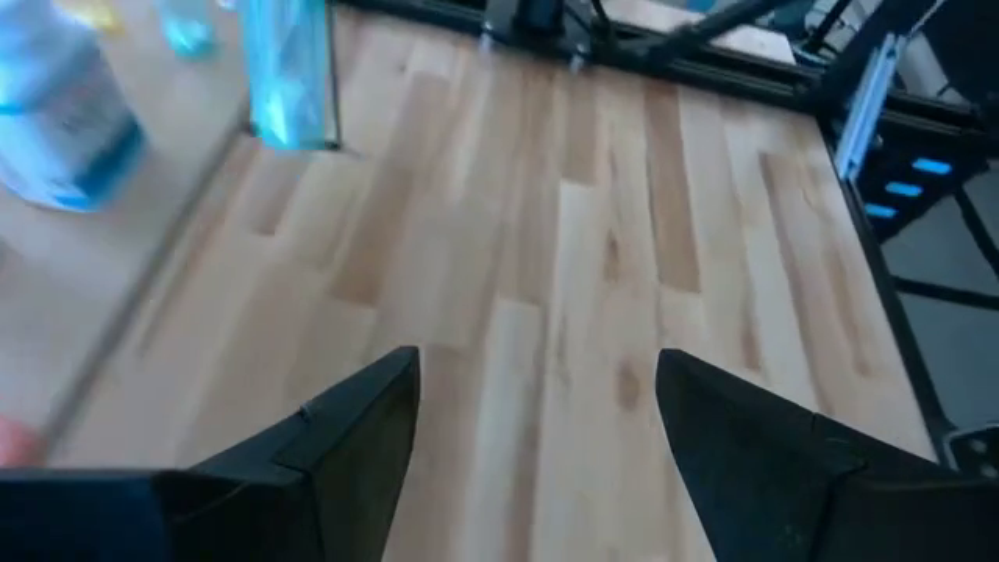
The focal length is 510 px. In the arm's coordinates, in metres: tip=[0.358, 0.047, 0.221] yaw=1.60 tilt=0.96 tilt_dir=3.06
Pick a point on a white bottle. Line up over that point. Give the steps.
White bottle: at (71, 138)
Where the gripper would land: (456, 537)
Gap right in the picture ≈ -0.167 m
Gap up in the picture ≈ 0.105 m
Picture right, in the arm's axes = (cos(yaw), sin(yaw)) = (cos(1.60), sin(1.60)) = (-0.029, 1.000)
Picture up, in the arm's axes = (-sin(yaw), cos(yaw)) = (-1.000, -0.029)
Move = gap right × picture right + gap up × picture up = -0.167 × (-0.029, 1.000) + 0.105 × (-1.000, -0.029) = (-0.100, -0.170) m
Target = tip + move = (0.358, 0.047) + (-0.100, -0.170) = (0.258, -0.123) m
Length of the move = √((-0.100)² + (-0.170)²) = 0.197 m
Lined up already (within 0.02 m)? 0.197 ≥ 0.02, so no
